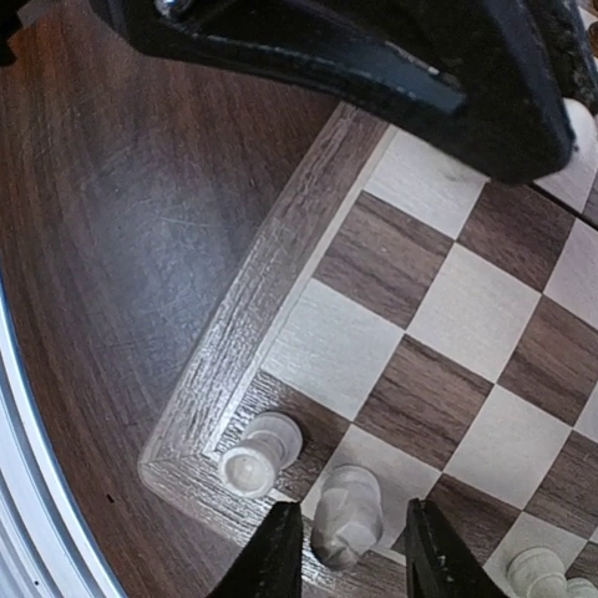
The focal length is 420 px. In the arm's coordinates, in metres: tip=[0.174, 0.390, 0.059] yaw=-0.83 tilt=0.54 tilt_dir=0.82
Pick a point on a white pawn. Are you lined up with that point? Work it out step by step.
White pawn: at (273, 430)
Spot straight below the gripper: (354, 522)
Gap right in the image ~ -0.021 m
Gap up in the image ~ 0.021 m
Image right, in the arm's axes = (cos(yaw), sin(yaw)) = (cos(-0.83), sin(-0.83)) = (0.675, -0.738)
Image up, in the arm's axes = (-sin(yaw), cos(yaw)) = (0.738, 0.675)
Move = gap right * image right + gap up * image up = -0.021 * (0.675, -0.738) + 0.021 * (0.738, 0.675) = (0.001, 0.030) m
New position = tip + move = (0.174, 0.390) + (0.001, 0.030) = (0.175, 0.420) m
Length of the move = sqrt(0.001**2 + 0.030**2) = 0.030 m
Lined up (within 0.02 m)? 0.030 >= 0.02, so no
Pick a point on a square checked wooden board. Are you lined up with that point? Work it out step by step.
Square checked wooden board: at (520, 351)
Spot straight below the gripper: (354, 522)
Gap right in the image ~ 0.048 m
Gap up in the image ~ 0.040 m
Image right, in the arm's axes = (cos(yaw), sin(yaw)) = (cos(-0.83), sin(-0.83)) = (0.675, -0.738)
Image up, in the arm's axes = (-sin(yaw), cos(yaw)) = (0.738, 0.675)
Move = gap right * image right + gap up * image up = 0.048 * (0.675, -0.738) + 0.040 * (0.738, 0.675) = (0.062, -0.008) m
New position = tip + move = (0.174, 0.390) + (0.062, -0.008) = (0.236, 0.382) m
Length of the move = sqrt(0.062**2 + (-0.008)**2) = 0.063 m
Lined up (within 0.02 m)? 0.063 >= 0.02, so no
